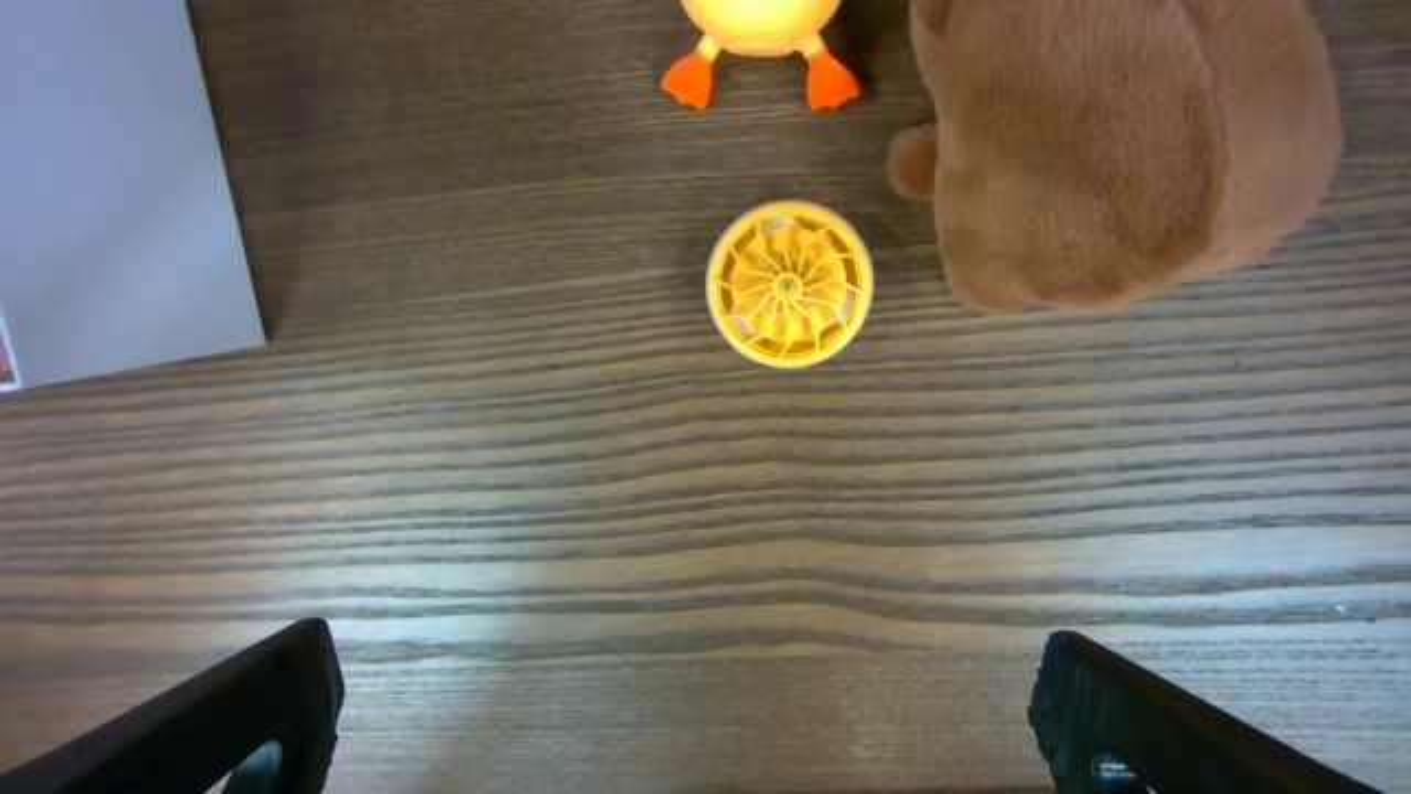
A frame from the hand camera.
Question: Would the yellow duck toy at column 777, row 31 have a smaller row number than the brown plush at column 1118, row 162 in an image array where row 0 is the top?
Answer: yes

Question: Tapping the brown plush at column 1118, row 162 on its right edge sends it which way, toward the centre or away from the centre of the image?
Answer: toward the centre

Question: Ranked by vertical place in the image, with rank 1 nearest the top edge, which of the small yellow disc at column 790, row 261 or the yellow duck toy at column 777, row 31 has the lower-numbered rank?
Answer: the yellow duck toy

